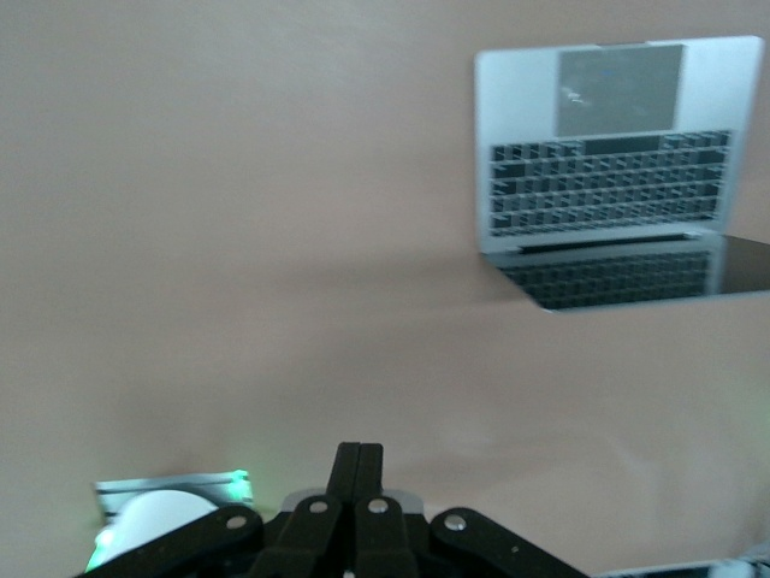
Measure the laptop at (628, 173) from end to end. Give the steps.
Actual size ≈ 30.5 cm
Edge pixels: (477, 182), (739, 168)
Size in the image = √((739 - 477)² + (182 - 168)²) = 262 px
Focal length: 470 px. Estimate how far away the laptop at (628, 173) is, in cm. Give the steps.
Depth = focal length × actual size / size in the image = 470 × 30.5 / 262 = 54.7 cm
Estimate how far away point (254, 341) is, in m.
0.555
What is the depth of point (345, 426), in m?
0.603
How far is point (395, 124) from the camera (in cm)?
48.9
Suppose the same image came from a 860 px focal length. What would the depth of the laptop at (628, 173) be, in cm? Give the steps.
Depth = focal length × actual size / size in the image = 860 × 30.5 / 262 = 100.1 cm
